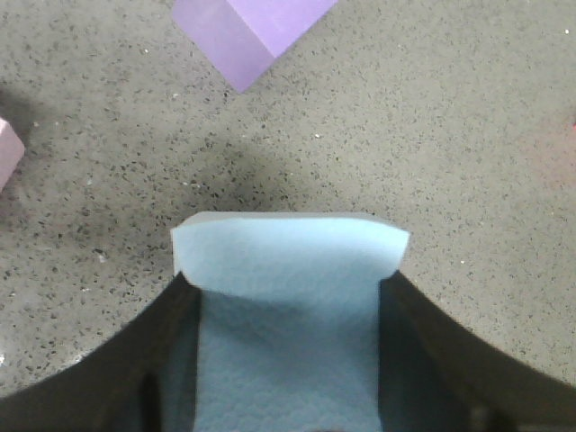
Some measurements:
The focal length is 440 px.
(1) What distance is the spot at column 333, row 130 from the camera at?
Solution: About 29.4 cm.
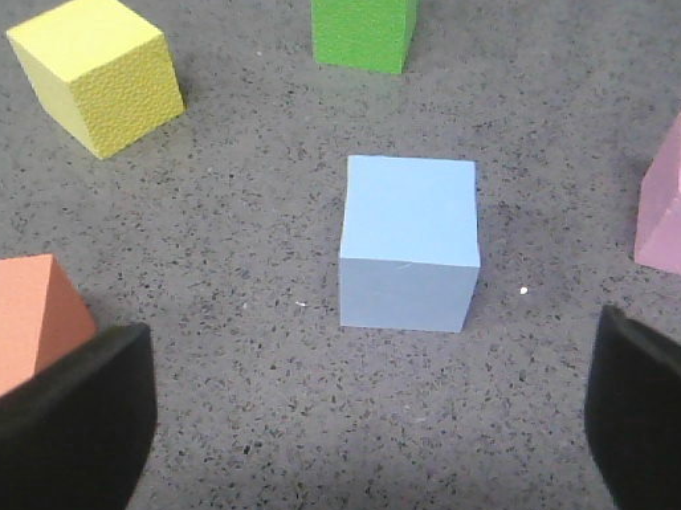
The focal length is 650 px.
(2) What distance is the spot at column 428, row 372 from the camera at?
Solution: About 30.7 cm.
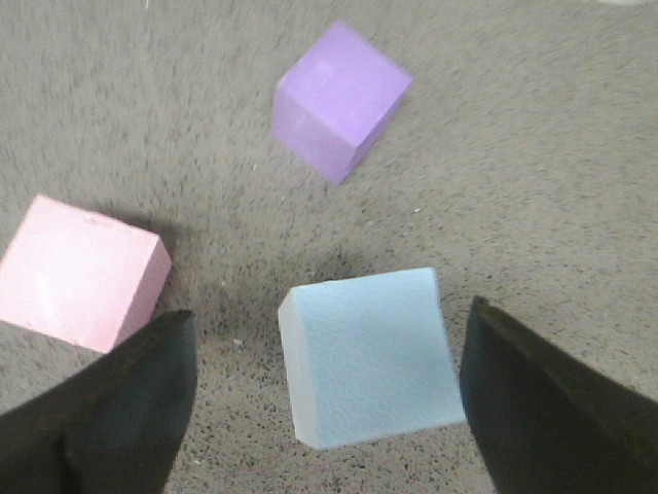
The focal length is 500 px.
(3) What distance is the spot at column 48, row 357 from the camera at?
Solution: About 28.0 cm.
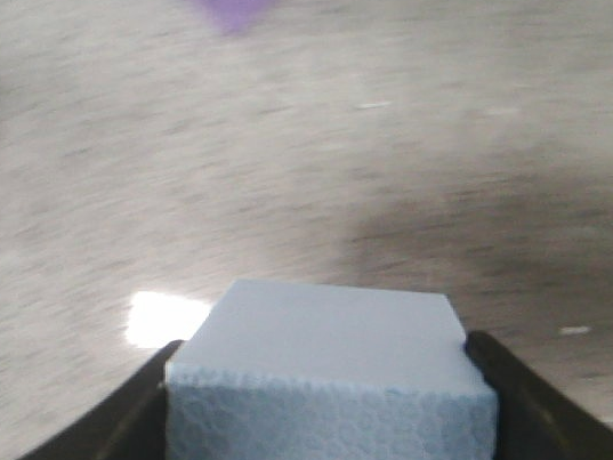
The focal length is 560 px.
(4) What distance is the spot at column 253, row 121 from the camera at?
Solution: About 21.7 cm.
